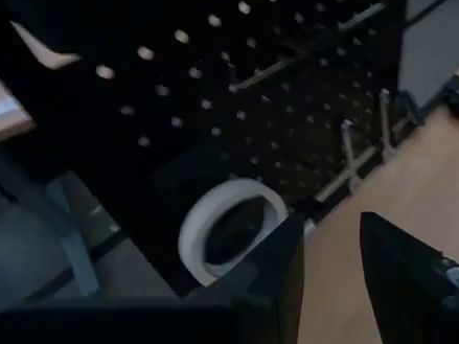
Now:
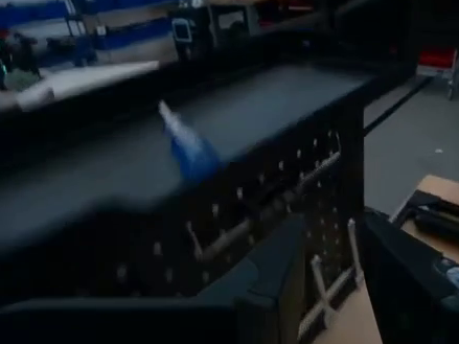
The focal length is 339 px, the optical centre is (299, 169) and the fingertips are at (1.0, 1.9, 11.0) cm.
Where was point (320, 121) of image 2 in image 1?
out of view
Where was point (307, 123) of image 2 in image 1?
out of view
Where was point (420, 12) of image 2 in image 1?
out of view
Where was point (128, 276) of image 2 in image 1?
[167, 96]
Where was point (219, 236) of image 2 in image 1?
[253, 75]
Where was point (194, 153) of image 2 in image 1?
out of view
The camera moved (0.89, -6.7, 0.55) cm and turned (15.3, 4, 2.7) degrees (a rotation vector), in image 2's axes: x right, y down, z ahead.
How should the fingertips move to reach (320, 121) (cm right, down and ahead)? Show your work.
In image 1: out of view, so can't triangulate
Depth by eye ≈ 26.5 cm
Right of the camera = (x − centre x) × depth ÷ focal length = (320 − 299) × 26.5 ÷ 339 = 1.6 cm
Down from the camera = (y − centre y) × depth ÷ focal length = (121 − 169) × 26.5 ÷ 339 = -3.8 cm
Offset = (right, down, depth) − fingertips = (1.6, -3.8, 26.5) − (1.0, 1.9, 11.0) = (0.6, -5.7, 15.5) cm
Between the fingers? no
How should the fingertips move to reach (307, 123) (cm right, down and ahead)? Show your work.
In image 1: out of view, so can't triangulate
Depth by eye ≈ 25.8 cm
Right of the camera = (x − centre x) × depth ÷ focal length = (307 − 299) × 25.8 ÷ 339 = 0.6 cm
Down from the camera = (y − centre y) × depth ÷ focal length = (123 − 169) × 25.8 ÷ 339 = -3.5 cm
Offset = (right, down, depth) − fingertips = (0.6, -3.5, 25.8) − (1.0, 1.9, 11.0) = (-0.4, -5.4, 14.8) cm
Between the fingers? no
